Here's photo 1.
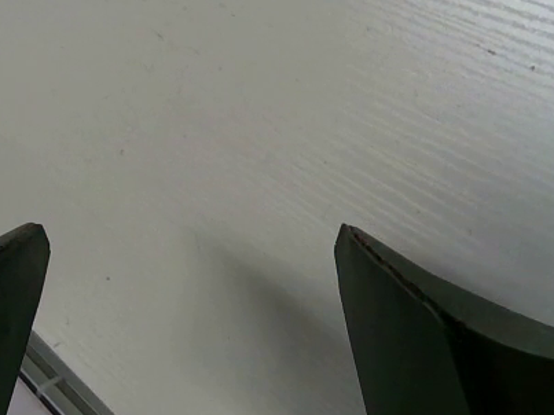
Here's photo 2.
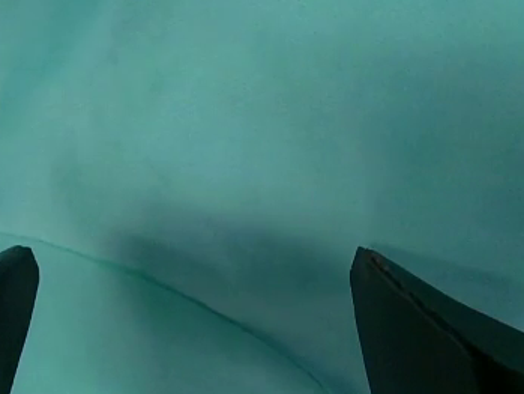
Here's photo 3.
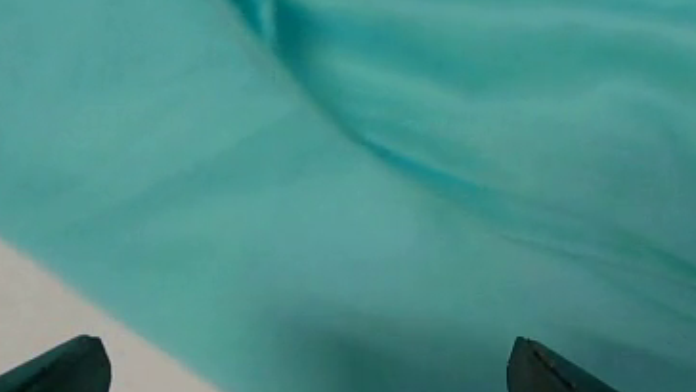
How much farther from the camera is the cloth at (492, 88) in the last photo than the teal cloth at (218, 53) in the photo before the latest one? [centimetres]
3.4 centimetres
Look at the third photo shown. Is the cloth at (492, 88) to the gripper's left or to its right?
right
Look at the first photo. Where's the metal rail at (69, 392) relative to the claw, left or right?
left
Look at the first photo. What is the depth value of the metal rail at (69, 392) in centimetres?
31.8 centimetres
